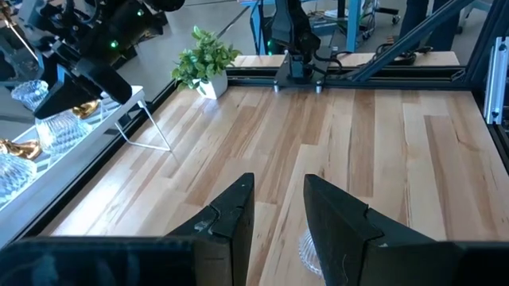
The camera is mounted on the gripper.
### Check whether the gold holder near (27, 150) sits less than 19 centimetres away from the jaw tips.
no

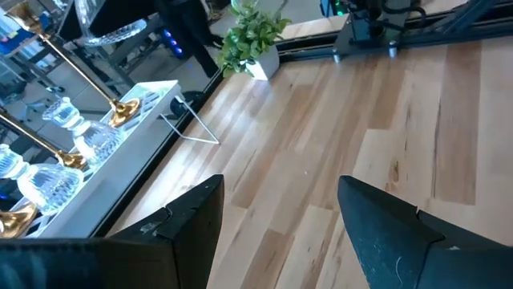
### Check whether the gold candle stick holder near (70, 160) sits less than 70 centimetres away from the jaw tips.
yes

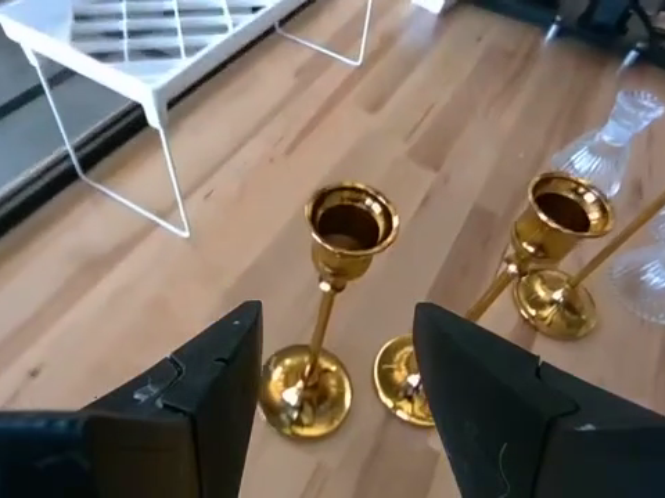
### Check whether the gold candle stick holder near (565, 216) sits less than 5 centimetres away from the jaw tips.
no

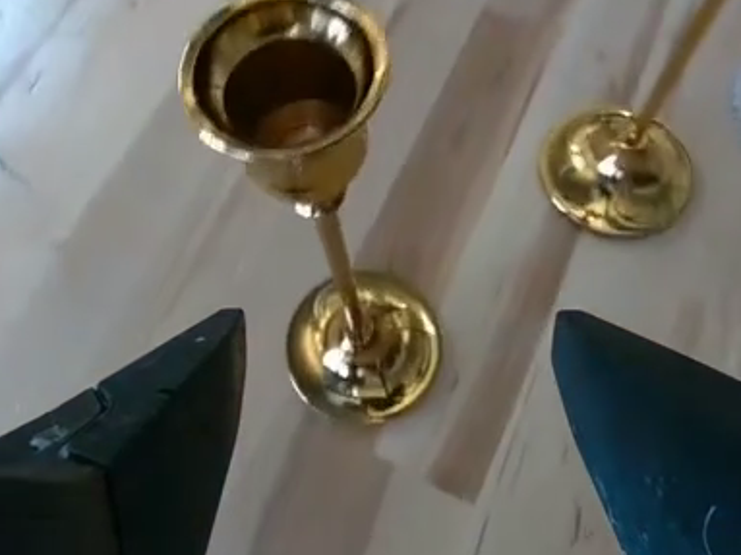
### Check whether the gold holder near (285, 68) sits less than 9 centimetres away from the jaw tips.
yes

